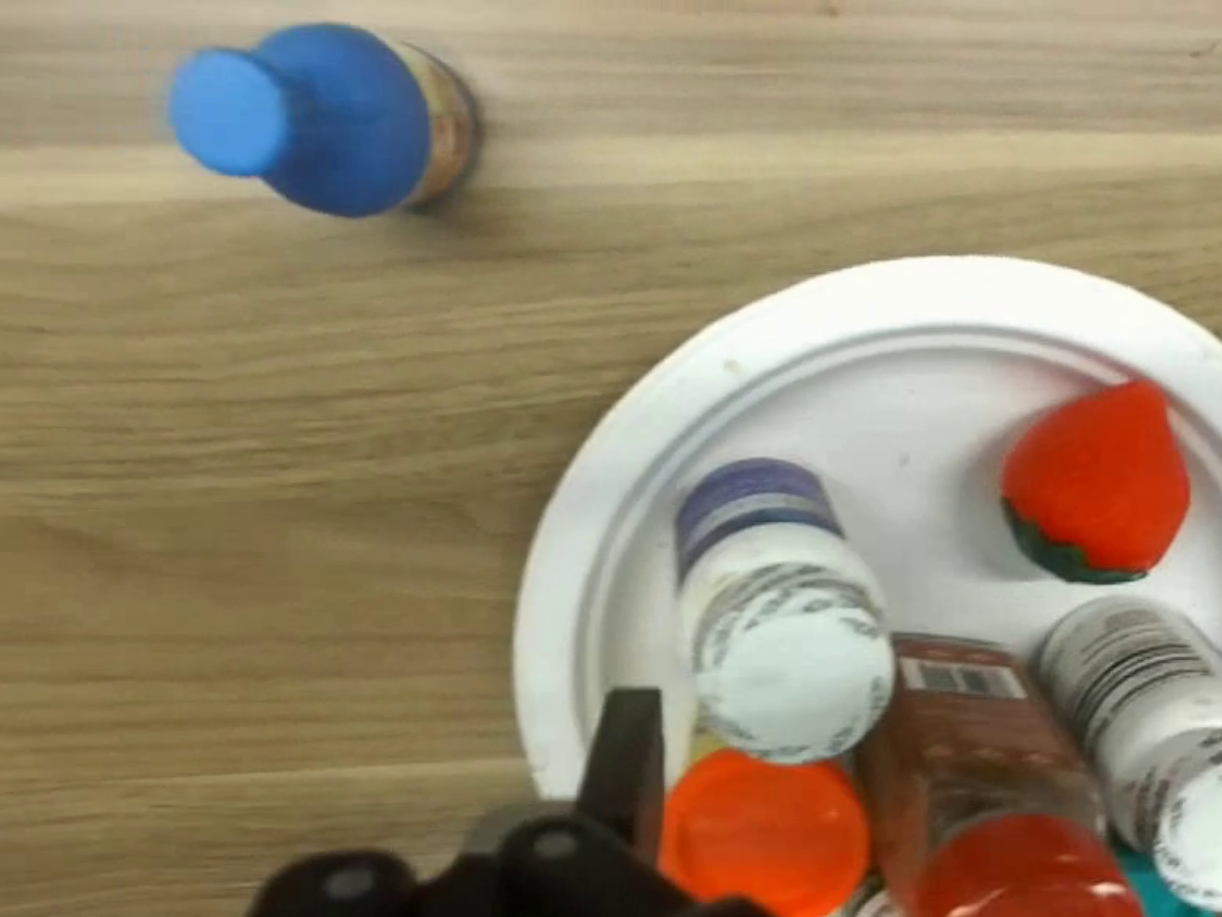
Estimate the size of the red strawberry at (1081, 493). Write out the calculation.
True size ≈ 4.1 cm
Edge pixels: (1006, 516), (1185, 463)
Size in pixels = √((1185 − 1006)² + (516 − 463)²) = 187 px
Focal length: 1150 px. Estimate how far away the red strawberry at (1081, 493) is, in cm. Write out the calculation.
Distance from the camera = focal length × true size / size in pixels = 1150 × 4.1 / 187 = 25.2 cm
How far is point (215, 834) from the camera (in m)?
0.33
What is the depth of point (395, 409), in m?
0.29
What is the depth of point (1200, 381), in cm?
27.6
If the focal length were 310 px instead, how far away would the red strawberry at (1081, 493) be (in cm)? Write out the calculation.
Distance from the camera = focal length × true size / size in pixels = 310 × 4.1 / 187 = 6.8 cm
